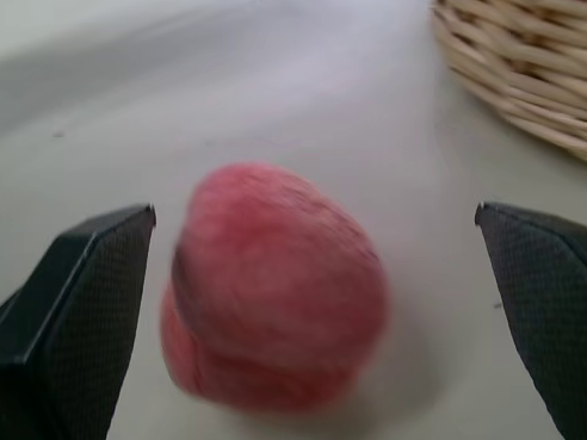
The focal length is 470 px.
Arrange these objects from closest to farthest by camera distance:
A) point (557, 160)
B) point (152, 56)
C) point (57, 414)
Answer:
point (57, 414), point (557, 160), point (152, 56)

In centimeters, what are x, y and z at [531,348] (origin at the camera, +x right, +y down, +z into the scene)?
(4.1, 2.2, 8.4)

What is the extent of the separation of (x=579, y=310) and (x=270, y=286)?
55 mm

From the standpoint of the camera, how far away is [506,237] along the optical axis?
94 mm

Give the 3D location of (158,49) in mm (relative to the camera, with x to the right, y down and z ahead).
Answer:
(-77, -98, 261)

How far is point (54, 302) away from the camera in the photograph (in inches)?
2.43

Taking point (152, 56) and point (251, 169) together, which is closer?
point (251, 169)

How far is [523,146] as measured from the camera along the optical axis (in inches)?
7.46

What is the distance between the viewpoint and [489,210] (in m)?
0.101

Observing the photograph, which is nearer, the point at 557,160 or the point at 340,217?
the point at 340,217

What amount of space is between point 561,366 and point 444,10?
0.171 m

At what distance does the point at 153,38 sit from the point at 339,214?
0.688 ft

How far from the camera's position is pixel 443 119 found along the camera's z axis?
20.4cm

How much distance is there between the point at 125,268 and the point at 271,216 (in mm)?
36

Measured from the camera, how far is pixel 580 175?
0.578ft

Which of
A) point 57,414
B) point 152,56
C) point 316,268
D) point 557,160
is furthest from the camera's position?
point 152,56

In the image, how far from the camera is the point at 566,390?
2.94 inches

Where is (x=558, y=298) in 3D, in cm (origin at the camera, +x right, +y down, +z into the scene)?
(4.2, 1.2, 7.6)

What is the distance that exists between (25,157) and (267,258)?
0.169 meters

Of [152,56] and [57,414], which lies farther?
[152,56]

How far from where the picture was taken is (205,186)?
0.373 ft

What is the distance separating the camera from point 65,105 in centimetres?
23.7

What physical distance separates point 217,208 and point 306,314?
0.102 feet
